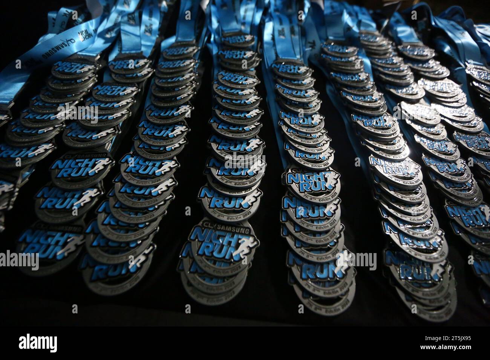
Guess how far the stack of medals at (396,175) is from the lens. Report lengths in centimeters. 39.8 cm.
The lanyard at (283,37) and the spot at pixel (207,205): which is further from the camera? The lanyard at (283,37).
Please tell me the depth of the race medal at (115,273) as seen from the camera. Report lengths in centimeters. 32.6 cm.
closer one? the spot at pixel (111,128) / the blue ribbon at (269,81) The spot at pixel (111,128).
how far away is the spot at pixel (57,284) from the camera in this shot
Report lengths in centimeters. 32.7 cm.
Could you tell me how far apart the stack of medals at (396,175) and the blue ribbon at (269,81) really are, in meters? 0.243 m.
